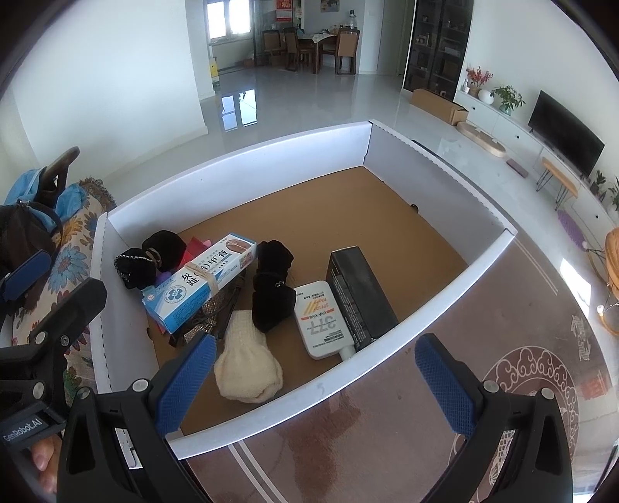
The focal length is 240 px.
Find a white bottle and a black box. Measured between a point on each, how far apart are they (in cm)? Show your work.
White bottle: at (325, 334), depth: about 24.9 cm
Black box: at (362, 301), depth: about 22.4 cm
Difference across the image: about 5.2 cm
Depth difference = 24.9 - 22.4 = 2.5 cm
Straight-line distance = sqrt(difference across the image^2 + depth difference^2) = sqrt(5.2^2 + 2.5^2) = 5.8 cm
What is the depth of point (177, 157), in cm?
145.4
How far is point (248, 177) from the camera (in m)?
0.34
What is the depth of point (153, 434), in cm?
4.2
